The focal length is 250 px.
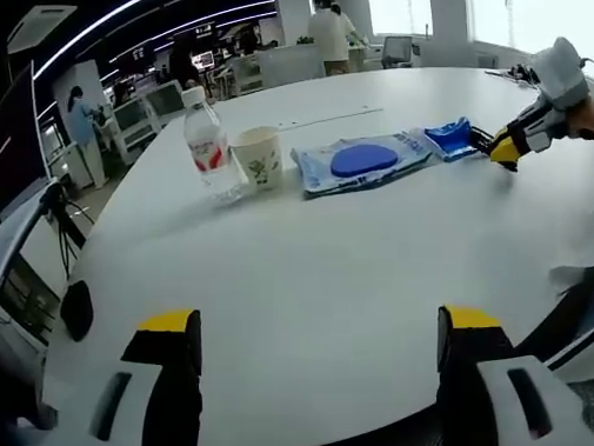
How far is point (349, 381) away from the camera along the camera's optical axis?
16.0 cm

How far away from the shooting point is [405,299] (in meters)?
0.201

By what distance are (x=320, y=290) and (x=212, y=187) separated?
221 mm

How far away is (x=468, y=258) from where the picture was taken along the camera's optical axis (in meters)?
0.211

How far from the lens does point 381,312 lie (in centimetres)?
19.9

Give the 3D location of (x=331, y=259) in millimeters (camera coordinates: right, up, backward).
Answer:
(35, -38, -256)

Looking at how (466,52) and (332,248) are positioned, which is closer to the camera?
(332,248)

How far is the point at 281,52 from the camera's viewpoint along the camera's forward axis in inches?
56.45

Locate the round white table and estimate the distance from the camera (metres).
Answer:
(324, 275), 0.243 metres

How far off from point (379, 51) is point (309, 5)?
3.104m

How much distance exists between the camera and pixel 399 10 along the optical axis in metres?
2.543

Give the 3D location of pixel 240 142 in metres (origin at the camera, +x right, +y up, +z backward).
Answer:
(-0.087, 0.119, -0.356)

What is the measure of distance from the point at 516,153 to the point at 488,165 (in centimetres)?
10.3

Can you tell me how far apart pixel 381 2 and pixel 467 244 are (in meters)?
4.712

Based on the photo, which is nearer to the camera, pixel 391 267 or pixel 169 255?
pixel 391 267

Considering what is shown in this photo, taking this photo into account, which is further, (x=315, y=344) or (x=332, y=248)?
(x=332, y=248)

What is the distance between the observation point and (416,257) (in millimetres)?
232

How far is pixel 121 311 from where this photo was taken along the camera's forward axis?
0.247 m
